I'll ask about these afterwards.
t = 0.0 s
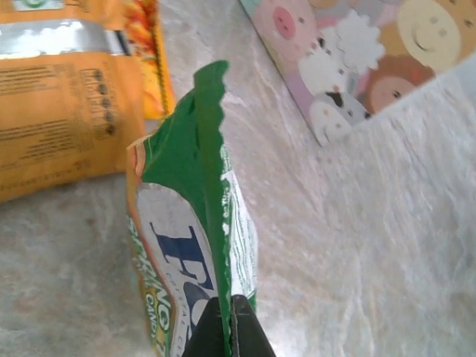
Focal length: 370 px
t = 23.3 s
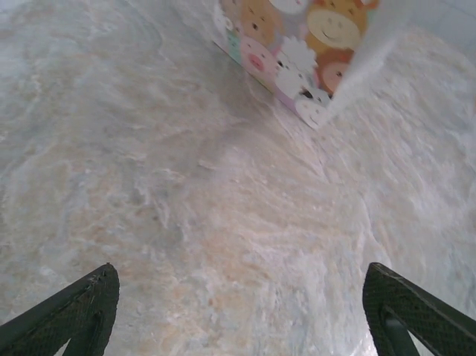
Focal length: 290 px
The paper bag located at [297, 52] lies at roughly 30.9 centimeters from the camera.
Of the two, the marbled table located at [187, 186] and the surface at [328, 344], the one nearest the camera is the surface at [328, 344].
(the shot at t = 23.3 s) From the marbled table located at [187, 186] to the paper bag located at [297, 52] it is 18.5 centimeters.
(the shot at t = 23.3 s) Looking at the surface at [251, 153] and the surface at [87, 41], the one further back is the surface at [87, 41].
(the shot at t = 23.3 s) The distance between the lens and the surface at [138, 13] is 44.2 centimeters.
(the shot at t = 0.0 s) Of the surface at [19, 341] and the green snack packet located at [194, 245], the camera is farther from the surface at [19, 341].
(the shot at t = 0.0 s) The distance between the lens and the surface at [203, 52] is 30.7 centimeters.
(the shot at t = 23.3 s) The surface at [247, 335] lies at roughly 24.0 centimeters from the camera.
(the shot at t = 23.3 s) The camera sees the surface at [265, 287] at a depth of 26.2 centimeters.
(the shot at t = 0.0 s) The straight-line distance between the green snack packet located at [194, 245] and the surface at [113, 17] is 17.3 centimeters.
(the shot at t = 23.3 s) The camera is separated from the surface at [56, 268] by 24.7 centimeters.
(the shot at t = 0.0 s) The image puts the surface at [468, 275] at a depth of 39.5 centimeters.
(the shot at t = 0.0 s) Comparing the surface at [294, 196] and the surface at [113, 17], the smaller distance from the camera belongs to the surface at [113, 17].
